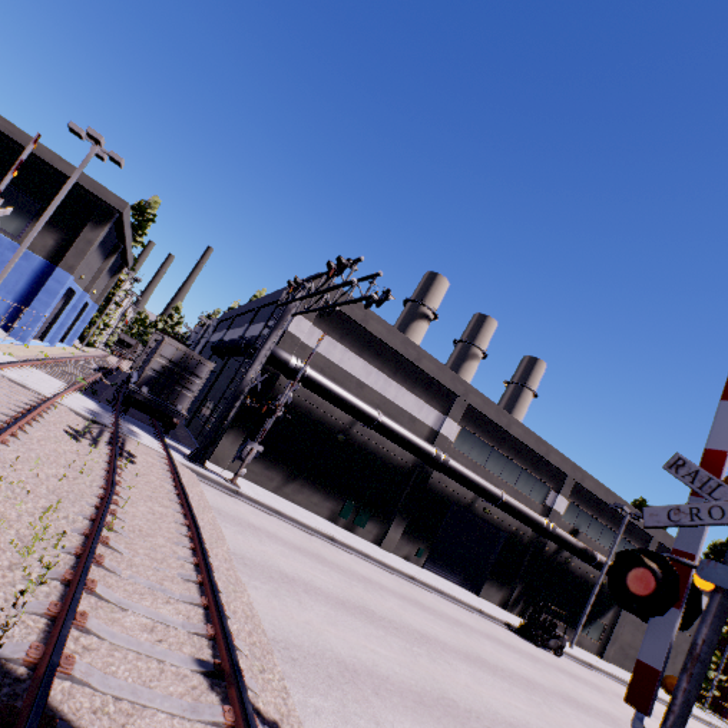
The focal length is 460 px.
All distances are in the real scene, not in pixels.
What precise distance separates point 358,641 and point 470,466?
779 inches

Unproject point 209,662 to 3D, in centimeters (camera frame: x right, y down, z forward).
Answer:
(-196, 378, 554)

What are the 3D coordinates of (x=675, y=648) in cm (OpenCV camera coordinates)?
(2553, 2357, 3889)

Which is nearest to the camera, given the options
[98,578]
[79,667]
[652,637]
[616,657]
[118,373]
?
[79,667]

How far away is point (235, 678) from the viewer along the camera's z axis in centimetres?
533

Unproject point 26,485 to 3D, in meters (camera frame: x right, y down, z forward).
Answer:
(-6.12, 2.20, 7.82)

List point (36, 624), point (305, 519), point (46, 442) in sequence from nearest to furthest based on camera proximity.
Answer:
point (36, 624), point (46, 442), point (305, 519)

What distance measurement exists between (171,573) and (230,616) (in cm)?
132

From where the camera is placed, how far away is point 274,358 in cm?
2157

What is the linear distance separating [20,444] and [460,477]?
22.0m

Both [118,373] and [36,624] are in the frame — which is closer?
[36,624]

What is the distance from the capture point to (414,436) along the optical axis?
995 inches

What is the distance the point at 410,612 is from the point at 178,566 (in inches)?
405

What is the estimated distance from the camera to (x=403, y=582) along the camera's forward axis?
20748 millimetres

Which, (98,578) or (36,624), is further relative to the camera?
(98,578)

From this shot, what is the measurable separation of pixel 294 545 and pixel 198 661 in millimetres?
10583

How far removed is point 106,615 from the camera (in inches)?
213

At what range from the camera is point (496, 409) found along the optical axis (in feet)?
95.6

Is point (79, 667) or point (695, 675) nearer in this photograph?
point (79, 667)

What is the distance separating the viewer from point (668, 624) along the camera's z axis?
16.6 feet

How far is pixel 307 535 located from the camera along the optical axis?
18.8 metres

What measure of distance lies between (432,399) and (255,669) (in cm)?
2186

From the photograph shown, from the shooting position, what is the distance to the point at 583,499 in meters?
33.4
